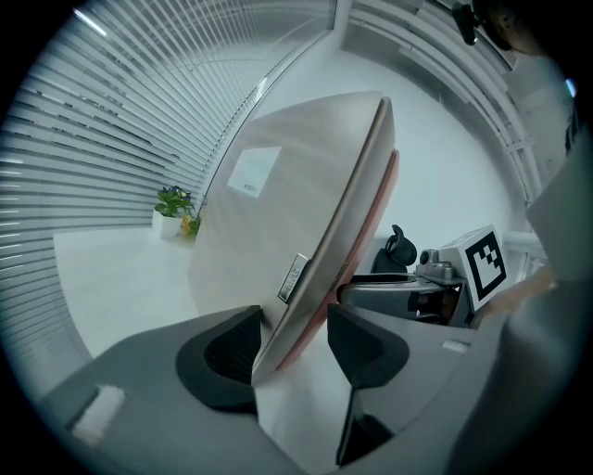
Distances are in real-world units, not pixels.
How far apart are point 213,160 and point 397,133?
3.783 ft

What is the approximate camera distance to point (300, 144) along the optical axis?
10.8 centimetres

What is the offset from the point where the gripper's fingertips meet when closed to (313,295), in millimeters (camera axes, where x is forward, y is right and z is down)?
(-6, 4, -6)

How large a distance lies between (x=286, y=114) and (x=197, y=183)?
53.6 centimetres

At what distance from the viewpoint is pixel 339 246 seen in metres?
0.10

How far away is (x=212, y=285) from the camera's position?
15.9 cm

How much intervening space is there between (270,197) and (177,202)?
0.35 m

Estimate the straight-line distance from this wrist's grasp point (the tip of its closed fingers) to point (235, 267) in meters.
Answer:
0.08

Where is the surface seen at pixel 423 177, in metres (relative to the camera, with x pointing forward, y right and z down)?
(0.745, 0.882, -0.410)

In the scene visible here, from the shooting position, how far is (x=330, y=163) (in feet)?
0.29

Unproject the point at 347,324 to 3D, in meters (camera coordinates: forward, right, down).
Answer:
(0.082, 0.033, 0.059)

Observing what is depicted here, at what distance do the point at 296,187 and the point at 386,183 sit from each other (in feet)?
0.34

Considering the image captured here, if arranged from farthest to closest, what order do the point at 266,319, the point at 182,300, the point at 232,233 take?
the point at 182,300, the point at 232,233, the point at 266,319

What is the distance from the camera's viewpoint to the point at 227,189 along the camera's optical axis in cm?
17.6

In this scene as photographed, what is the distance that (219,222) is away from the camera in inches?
6.83

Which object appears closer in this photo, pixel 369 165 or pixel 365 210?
pixel 369 165

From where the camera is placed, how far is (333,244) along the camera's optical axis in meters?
0.09

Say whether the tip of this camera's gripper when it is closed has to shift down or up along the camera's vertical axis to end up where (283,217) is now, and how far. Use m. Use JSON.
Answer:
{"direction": "up", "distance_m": 0.067}

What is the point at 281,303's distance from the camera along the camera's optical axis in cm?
9.3

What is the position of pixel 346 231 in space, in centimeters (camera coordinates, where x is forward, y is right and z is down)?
(10.0, 3.6, -0.3)

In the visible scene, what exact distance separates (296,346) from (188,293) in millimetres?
205

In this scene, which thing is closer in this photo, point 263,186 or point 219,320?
point 219,320

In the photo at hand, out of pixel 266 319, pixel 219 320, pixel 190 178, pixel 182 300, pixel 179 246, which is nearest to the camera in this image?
pixel 219 320

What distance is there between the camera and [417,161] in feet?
2.43

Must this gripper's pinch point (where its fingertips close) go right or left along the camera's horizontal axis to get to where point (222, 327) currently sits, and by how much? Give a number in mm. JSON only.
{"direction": "left", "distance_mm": 52}

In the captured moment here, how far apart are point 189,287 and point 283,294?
23.9 cm
